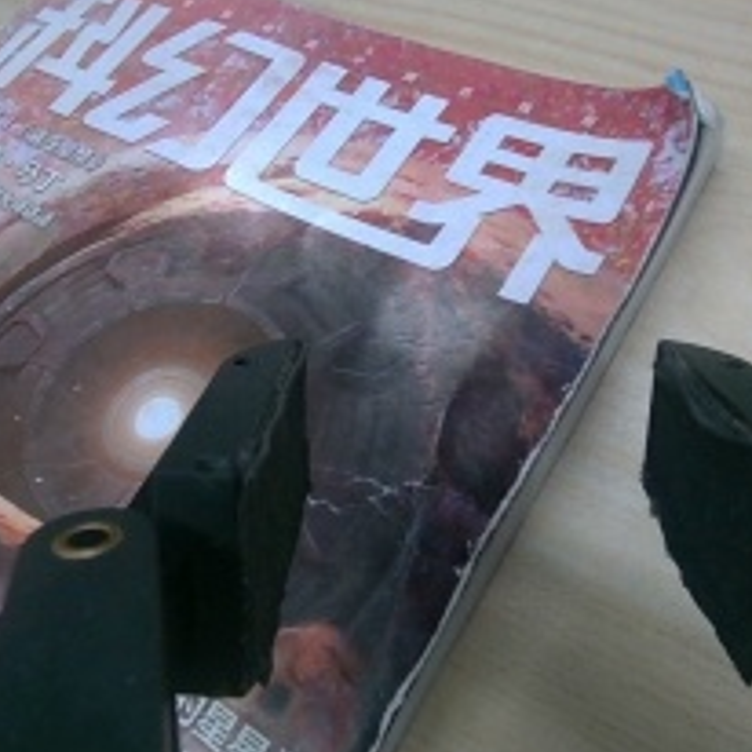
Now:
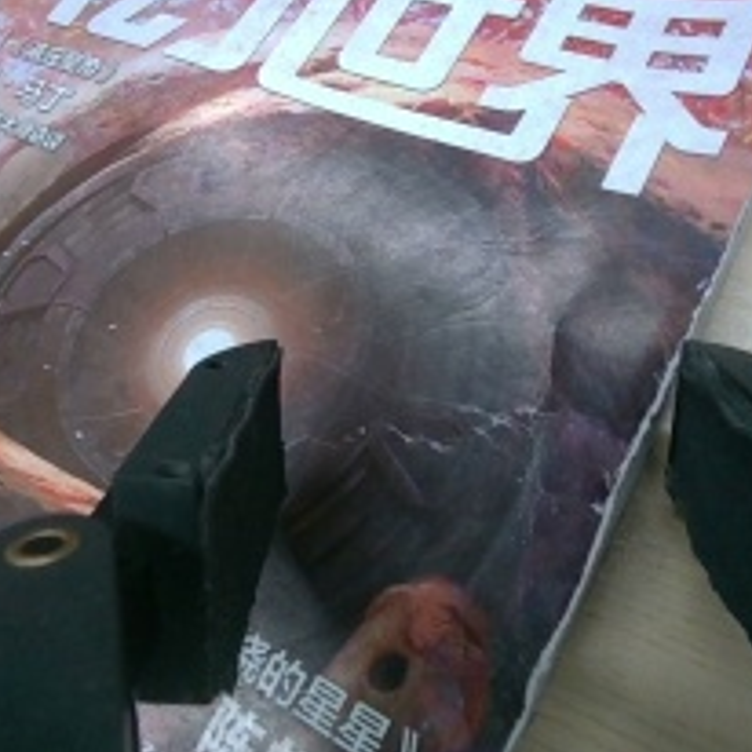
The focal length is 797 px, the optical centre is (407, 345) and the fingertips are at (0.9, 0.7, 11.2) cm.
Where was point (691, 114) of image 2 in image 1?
[578, 238]
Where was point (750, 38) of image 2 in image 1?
[632, 176]
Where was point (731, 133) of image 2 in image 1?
[607, 257]
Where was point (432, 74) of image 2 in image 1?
[371, 187]
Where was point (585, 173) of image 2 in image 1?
[486, 282]
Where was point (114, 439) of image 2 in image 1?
[69, 485]
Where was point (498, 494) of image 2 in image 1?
[380, 553]
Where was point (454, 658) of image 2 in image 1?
[328, 692]
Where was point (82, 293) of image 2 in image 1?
[54, 356]
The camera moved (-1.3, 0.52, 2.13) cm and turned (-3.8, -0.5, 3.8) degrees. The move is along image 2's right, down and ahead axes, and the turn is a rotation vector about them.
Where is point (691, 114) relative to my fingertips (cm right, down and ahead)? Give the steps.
Match in image 1: (578, 238)
Lens distortion: small
With the camera's turn undone = (578, 238) rotated by (3.8, 0.5, -3.8) degrees = (578, 172)
Parallax in x = 578 − 691 = -113 px
Pixels from centre = 578 − 407 = 171 px
Depth = (focal length × move right − pixels from centre × move ahead) / parallax = (797 × (-1.3) − 171 × 2.13) / (-113) = (-1036.1 − 364.23) / (-113) = -1400.33 / (-113) = 12.4 cm
Right of the camera = (x − centre x) × depth / focal length = (691 − 407) × 12.4 / 797 = 4.4 cm
Down from the camera = (y − centre y) × depth / focal length = (114 − 345) × 12.4 / 797 = -3.6 cm
From the fingertips = (right, down, depth) − fingertips = (4.4, -3.6, 12.4) − (0.9, 0.7, 11.2) = (3.5, -4.3, 1.2) cm
If I closed now, would that point be between the fingertips? no
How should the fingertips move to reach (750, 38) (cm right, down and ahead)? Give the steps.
Match in image 1: (632, 176)
Lens distortion: small
With the camera's turn undone = (632, 176) rotated by (3.8, 0.5, -3.8) degrees = (630, 104)
Parallax in x = 630 − 750 = -120 px
Pixels from centre = 630 − 407 = 223 px
Depth = (focal length × move right − pixels from centre × move ahead) / parallax = (797 × (-1.3) − 223 × 2.13) / (-120) = (-1036.1 − 474.99) / (-120) = -1511.09 / (-120) = 12.6 cm
Right of the camera = (x − centre x) × depth / focal length = (750 − 407) × 12.6 / 797 = 5.4 cm
Down from the camera = (y − centre y) × depth / focal length = (38 − 345) × 12.6 / 797 = -4.9 cm
From the fingertips = (right, down, depth) − fingertips = (5.4, -4.9, 12.6) − (0.9, 0.7, 11.2) = (4.5, -5.6, 1.4) cm
If I closed now, would that point be between the fingertips? no
